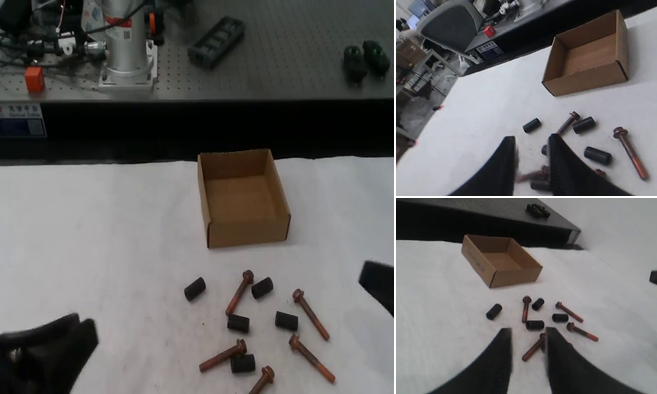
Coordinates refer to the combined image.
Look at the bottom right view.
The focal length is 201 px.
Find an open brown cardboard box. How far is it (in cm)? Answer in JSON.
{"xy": [514, 277], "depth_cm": 47.3}
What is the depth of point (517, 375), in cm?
29.9
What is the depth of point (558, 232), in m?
0.851
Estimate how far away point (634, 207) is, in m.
0.742
